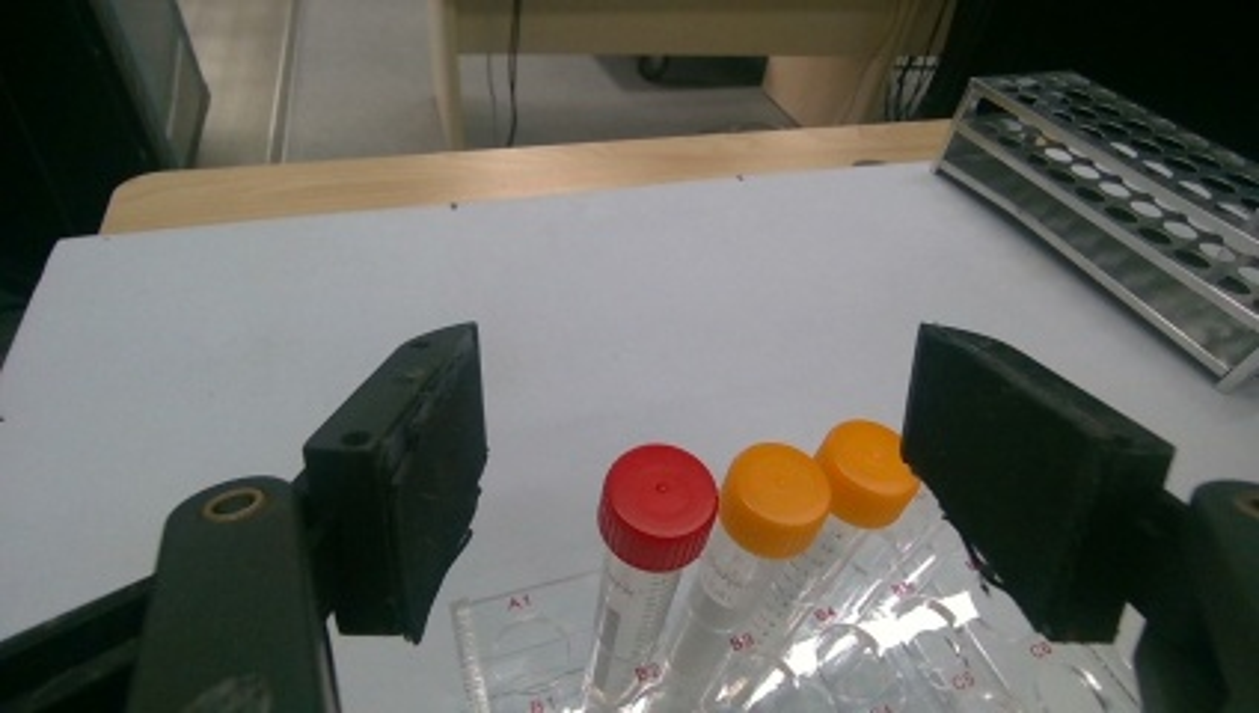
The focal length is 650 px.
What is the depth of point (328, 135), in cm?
180.1
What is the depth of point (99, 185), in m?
1.174
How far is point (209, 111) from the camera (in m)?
1.809
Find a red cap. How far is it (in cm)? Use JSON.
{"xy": [657, 503], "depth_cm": 11.3}
